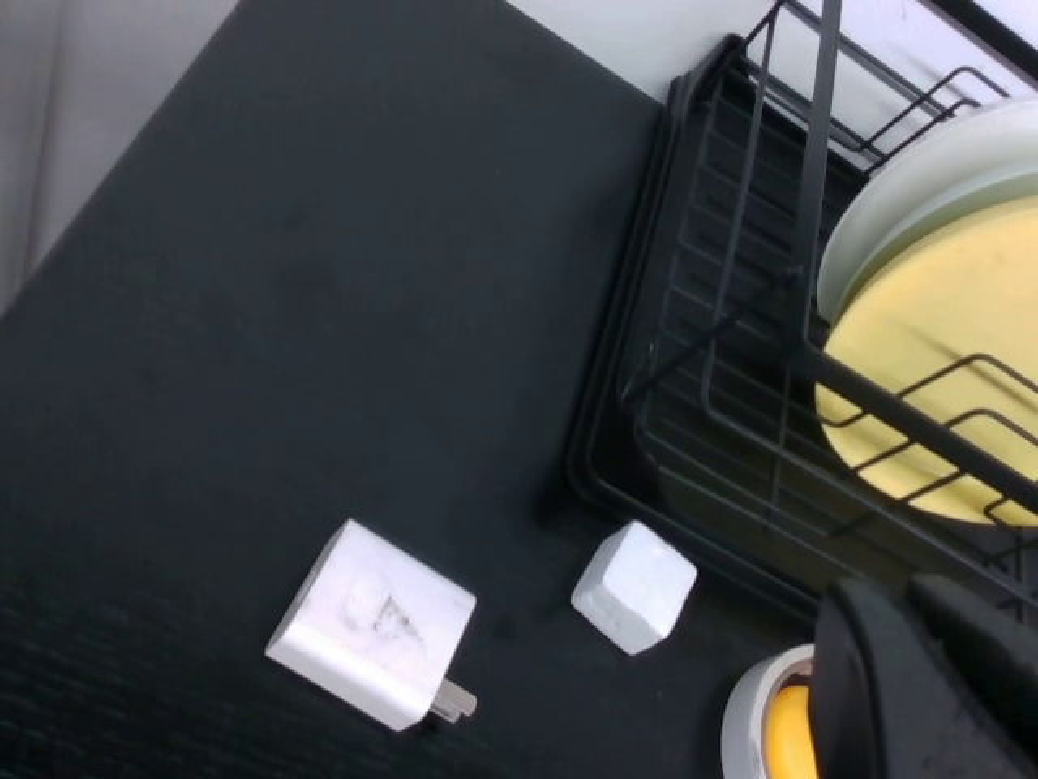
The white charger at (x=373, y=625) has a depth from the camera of 12.5 in.
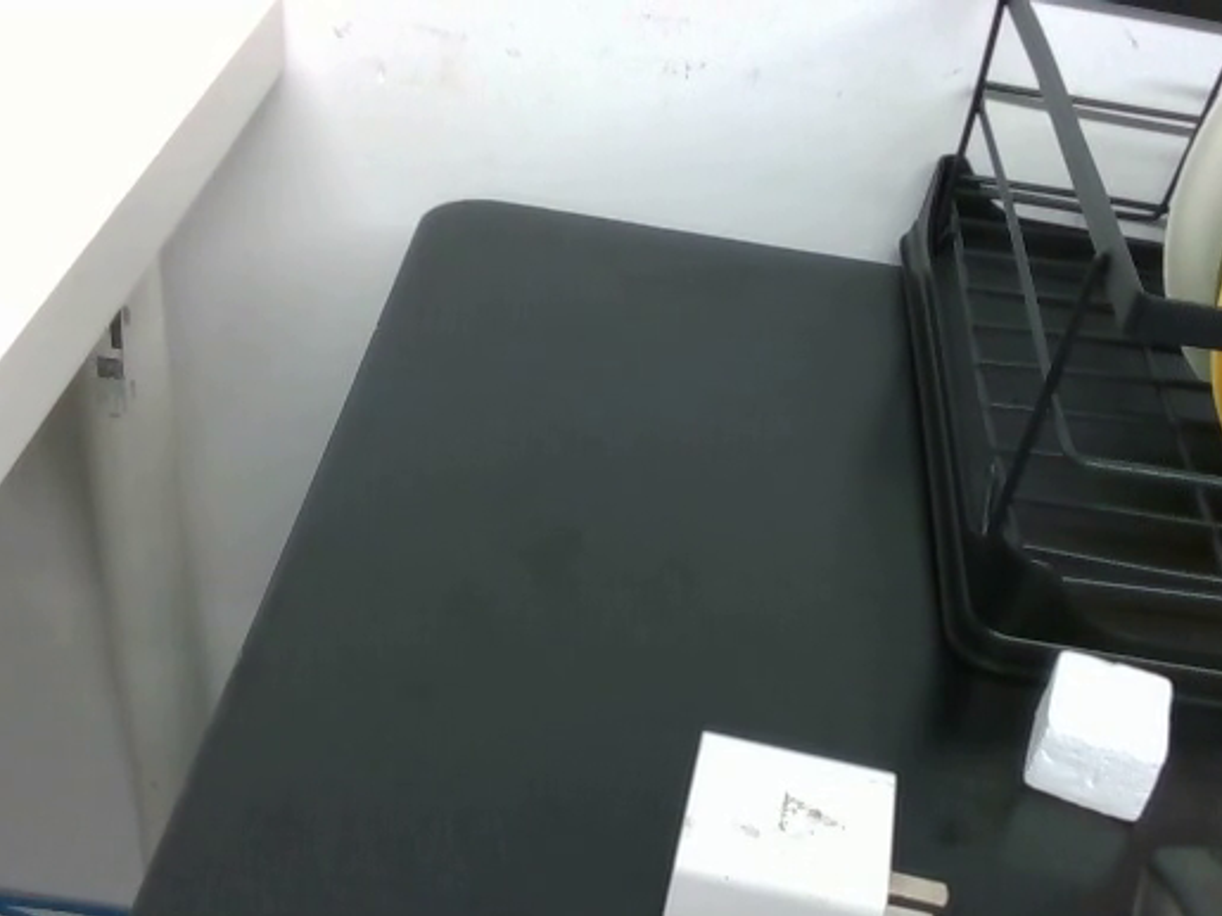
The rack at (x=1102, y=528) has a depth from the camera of 20.5 in.
